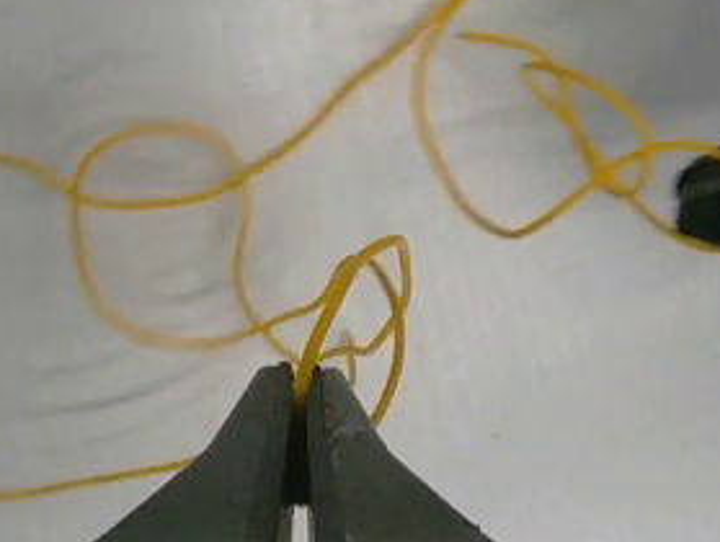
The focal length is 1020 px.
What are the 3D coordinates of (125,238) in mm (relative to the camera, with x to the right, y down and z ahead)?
(-56, -8, 239)

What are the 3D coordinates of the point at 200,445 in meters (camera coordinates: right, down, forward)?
(-0.041, 0.044, 0.257)

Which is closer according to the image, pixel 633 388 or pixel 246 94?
pixel 246 94

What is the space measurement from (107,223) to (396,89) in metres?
0.076

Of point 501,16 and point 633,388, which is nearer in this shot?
point 501,16

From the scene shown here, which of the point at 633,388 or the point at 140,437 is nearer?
the point at 140,437

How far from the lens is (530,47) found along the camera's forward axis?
0.810 ft

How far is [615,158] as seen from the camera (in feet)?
0.851

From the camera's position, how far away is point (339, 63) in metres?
0.238

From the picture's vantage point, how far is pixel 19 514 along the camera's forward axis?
0.252m

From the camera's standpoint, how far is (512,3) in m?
0.243

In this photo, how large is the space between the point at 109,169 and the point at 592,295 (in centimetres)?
12.8

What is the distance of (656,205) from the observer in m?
0.265

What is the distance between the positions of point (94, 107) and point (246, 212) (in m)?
0.043

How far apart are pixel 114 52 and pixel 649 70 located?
13.0cm

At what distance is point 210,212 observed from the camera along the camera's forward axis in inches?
9.50

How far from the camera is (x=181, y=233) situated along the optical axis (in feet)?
0.792

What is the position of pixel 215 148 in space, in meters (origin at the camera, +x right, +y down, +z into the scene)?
(-0.034, -0.029, 0.238)

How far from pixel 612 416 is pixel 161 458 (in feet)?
0.401

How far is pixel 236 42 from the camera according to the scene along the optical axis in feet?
0.761
